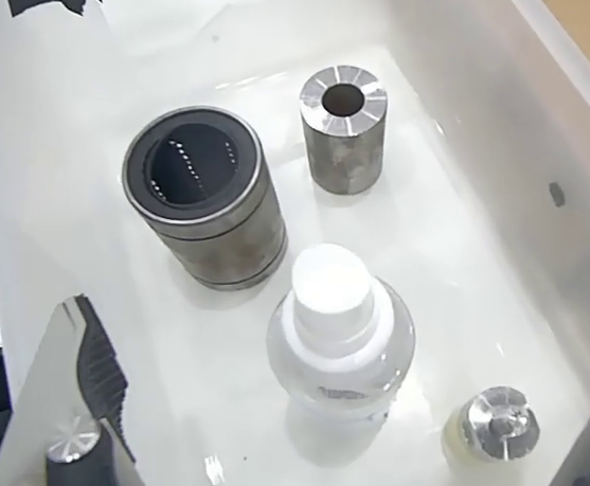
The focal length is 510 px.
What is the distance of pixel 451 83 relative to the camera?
9.45 inches

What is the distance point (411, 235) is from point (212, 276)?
95 mm

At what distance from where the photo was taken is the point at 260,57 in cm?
28.2

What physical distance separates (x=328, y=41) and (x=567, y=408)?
22.4cm

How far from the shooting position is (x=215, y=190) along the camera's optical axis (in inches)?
8.48

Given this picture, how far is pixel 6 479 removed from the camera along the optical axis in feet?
0.285

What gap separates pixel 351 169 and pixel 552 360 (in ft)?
0.413

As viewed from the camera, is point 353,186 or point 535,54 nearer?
point 535,54

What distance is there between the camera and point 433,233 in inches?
9.61

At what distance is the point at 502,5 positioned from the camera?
179 millimetres

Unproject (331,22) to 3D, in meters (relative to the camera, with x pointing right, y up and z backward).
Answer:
(0.017, 0.118, -0.276)

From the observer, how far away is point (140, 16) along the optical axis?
24.3cm

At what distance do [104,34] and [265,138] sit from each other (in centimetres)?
8.5

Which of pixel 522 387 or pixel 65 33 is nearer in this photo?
pixel 522 387

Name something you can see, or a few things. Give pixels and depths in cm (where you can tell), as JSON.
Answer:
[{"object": "grey metal cylinder", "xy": [345, 137], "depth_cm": 21.2}, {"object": "black ring-shaped sleeve", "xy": [199, 192]}, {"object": "small silver knob", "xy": [496, 427], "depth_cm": 16.1}]

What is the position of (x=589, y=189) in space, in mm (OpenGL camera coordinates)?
(100, 19, -164)

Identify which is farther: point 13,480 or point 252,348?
point 252,348

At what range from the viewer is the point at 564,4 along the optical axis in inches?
11.44
